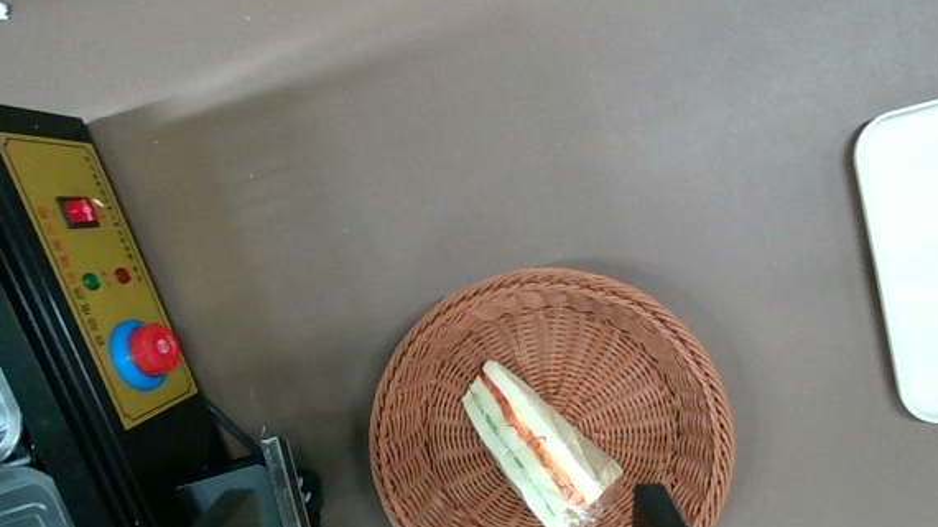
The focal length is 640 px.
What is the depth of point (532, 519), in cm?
57.5
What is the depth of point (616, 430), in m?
0.56
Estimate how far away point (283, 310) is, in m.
0.57
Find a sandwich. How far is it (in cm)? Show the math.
Pixel: (540, 448)
Endpoints: (507, 478), (561, 418)
Size in pixels = √((561 - 507)² + (478 - 418)²) = 81 px
Physical size ≈ 6.1 cm
Depth = focal length × physical size / size in pixels = 640 × 6.1 / 81 = 48.2 cm
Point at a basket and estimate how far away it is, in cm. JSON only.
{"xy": [659, 358], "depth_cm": 53.8}
